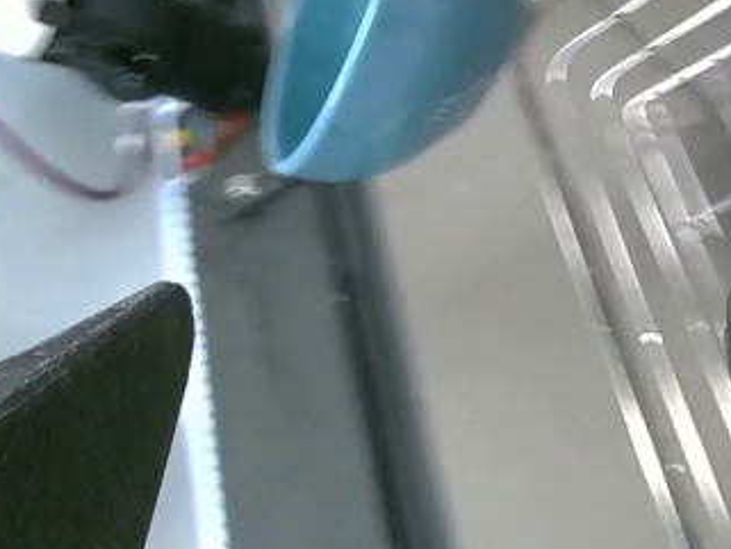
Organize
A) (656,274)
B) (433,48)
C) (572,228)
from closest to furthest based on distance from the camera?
(433,48)
(656,274)
(572,228)

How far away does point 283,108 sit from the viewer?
28.3 cm

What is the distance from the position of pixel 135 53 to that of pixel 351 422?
9.32 inches

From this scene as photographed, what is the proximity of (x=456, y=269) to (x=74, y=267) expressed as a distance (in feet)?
1.119

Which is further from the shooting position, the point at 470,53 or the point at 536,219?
the point at 536,219

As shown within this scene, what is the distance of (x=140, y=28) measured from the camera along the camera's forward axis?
496 millimetres

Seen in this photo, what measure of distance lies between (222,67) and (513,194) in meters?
0.218

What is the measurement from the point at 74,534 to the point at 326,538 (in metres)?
0.401

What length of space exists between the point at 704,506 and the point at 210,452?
30.6cm

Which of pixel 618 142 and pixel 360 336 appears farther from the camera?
pixel 360 336

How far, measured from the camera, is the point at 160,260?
0.628 m

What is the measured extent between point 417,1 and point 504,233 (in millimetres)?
263

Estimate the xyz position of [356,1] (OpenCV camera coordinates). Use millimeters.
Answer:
(-3, -88, 283)

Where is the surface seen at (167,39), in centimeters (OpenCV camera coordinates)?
(-11.3, -13.5, 52.0)

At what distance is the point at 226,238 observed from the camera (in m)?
0.588

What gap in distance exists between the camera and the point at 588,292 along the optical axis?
0.420 m

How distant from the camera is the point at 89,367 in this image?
0.116 m

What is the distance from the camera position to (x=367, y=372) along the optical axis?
507 millimetres

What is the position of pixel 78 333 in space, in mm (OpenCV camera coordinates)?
(-37, 7, 123)

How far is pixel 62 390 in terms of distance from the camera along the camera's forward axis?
0.358 ft

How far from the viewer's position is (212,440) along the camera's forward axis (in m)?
0.569

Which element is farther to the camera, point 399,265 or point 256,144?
point 256,144

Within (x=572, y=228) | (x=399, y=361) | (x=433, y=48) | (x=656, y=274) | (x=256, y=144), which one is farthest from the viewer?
(x=256, y=144)
